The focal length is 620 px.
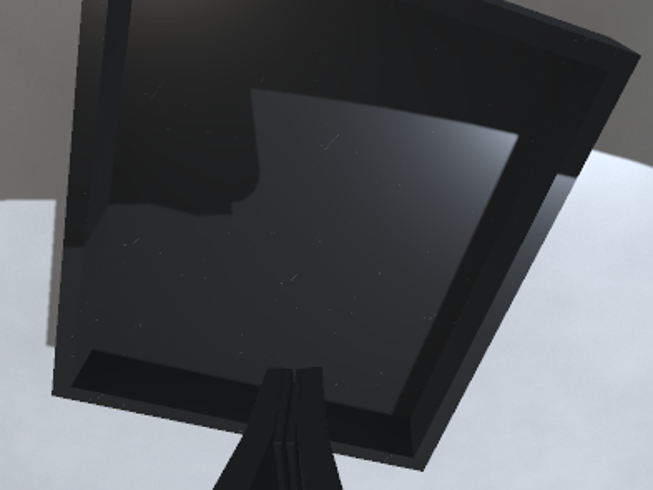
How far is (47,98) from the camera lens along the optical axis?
0.673 feet

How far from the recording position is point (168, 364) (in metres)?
0.254

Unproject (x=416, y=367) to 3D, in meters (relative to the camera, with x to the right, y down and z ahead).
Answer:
(0.037, 0.050, 0.250)

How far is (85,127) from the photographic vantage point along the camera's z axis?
0.602 feet

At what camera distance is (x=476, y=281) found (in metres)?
0.229

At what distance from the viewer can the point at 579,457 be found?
0.277m

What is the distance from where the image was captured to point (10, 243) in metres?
0.232

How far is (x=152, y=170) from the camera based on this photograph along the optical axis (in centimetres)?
21.2

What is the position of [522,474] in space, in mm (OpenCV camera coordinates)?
(92, 108, 284)

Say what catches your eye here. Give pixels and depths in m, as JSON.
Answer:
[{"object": "tray", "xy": [311, 186], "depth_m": 0.213}]

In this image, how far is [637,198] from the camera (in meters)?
0.212
